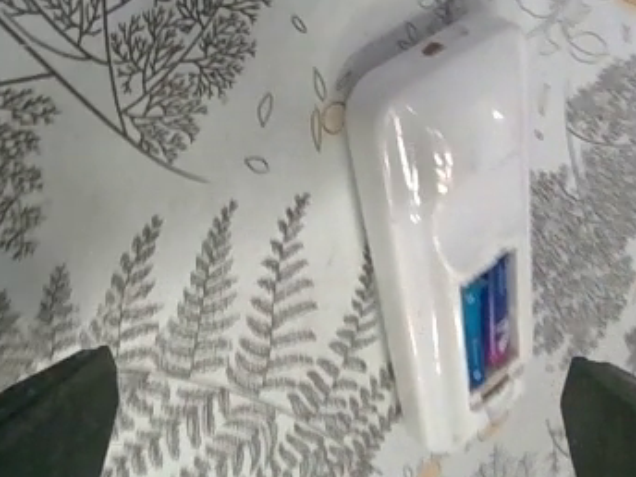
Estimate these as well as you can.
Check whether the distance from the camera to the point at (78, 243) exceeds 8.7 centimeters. yes
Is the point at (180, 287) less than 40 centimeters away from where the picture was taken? yes
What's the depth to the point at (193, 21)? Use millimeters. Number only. 148
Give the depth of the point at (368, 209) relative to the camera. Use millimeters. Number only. 191
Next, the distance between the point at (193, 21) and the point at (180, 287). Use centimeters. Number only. 5.7
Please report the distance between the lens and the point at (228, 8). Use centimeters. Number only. 15.1
